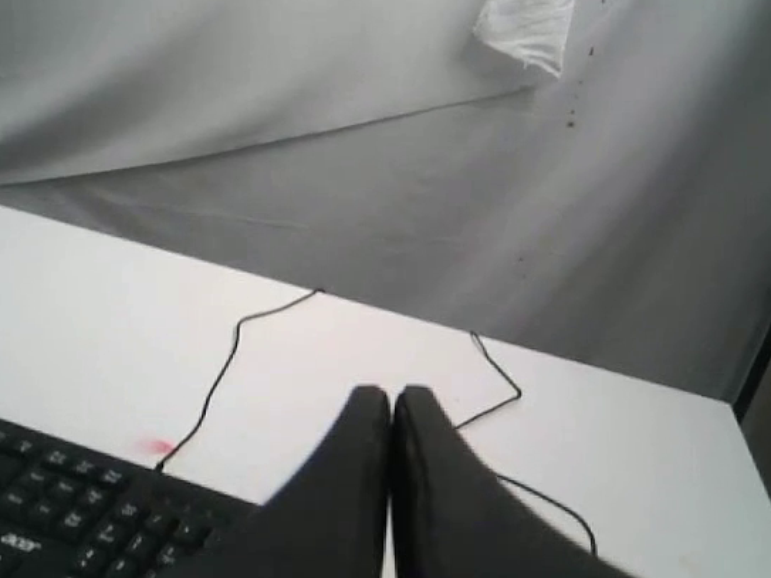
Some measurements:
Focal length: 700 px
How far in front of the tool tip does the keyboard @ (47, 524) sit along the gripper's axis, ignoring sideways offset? 22.9 cm more.
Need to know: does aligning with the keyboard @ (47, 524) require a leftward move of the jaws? Yes
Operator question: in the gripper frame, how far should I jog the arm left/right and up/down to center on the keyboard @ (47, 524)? The gripper should go 18.9 cm left and 19.9 cm down.
